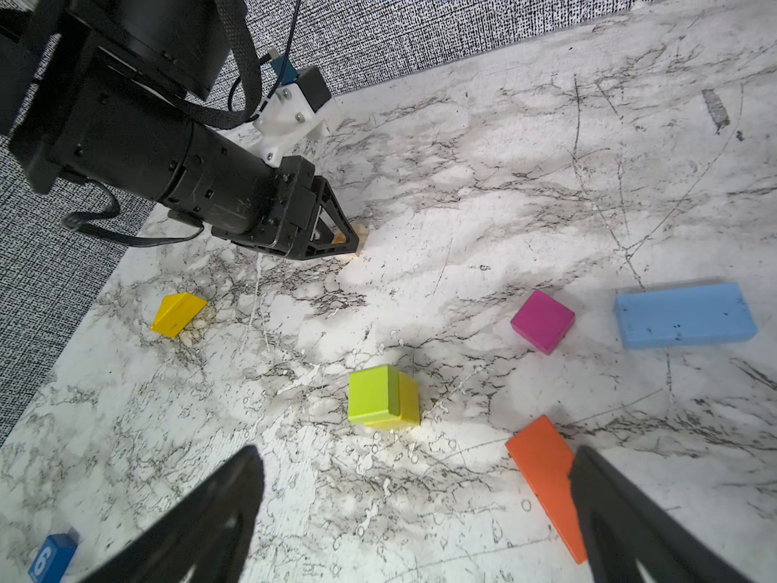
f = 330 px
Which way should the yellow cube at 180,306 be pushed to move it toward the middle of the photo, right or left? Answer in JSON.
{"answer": "right"}

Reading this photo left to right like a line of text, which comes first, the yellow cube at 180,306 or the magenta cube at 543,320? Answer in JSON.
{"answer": "the yellow cube"}

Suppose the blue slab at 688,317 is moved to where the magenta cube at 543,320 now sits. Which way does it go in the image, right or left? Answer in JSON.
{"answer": "left"}

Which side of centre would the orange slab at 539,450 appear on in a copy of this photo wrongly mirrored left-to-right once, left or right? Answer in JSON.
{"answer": "left"}

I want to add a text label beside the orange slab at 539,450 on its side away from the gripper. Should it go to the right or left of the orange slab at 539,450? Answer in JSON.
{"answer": "right"}

